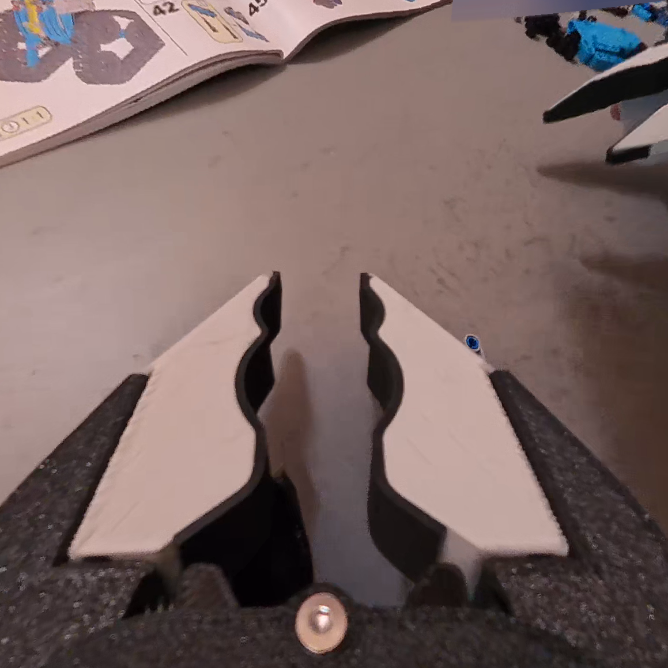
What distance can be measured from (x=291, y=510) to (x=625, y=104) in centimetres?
25.7

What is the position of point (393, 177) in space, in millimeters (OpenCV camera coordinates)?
(29, -79, 231)

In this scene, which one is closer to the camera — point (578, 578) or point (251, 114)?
point (578, 578)

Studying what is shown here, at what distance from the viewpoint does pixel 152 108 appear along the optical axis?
210 millimetres

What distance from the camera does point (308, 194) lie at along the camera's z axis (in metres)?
0.21

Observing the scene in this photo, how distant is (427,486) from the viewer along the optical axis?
0.237ft

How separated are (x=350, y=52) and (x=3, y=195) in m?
0.20

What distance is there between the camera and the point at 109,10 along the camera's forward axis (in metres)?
0.21

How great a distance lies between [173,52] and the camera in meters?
0.21

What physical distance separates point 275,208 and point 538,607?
179 mm

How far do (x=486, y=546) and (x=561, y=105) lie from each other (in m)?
0.24

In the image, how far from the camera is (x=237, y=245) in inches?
7.56

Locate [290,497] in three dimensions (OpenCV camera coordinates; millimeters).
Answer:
(-15, 54, 157)

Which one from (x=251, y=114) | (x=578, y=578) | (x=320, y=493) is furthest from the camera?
(x=251, y=114)

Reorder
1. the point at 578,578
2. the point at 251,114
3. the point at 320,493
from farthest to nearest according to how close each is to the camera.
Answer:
the point at 251,114
the point at 320,493
the point at 578,578

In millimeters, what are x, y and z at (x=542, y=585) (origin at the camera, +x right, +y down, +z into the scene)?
(26, 32, 60)

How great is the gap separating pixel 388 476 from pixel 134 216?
6.25 inches

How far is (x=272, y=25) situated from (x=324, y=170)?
0.10 m

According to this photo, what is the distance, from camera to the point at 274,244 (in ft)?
0.65

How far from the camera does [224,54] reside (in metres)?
0.21

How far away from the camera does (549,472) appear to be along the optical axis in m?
0.07
